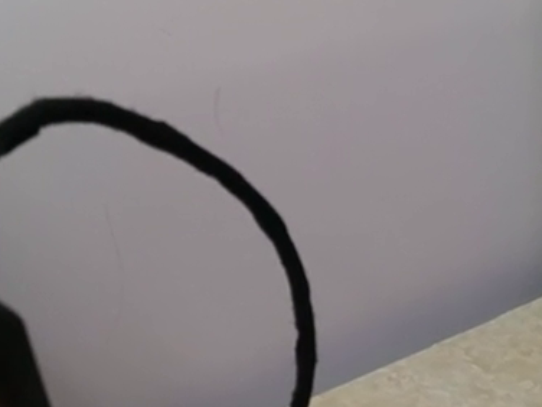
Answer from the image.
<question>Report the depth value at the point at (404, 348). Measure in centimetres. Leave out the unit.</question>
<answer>81.1</answer>
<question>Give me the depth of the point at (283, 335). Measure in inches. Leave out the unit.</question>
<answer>29.0</answer>
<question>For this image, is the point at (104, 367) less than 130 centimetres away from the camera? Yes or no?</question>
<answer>yes</answer>
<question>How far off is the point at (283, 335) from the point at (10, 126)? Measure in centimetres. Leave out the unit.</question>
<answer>60.0</answer>
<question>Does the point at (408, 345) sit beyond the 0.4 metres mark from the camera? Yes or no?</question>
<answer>yes</answer>
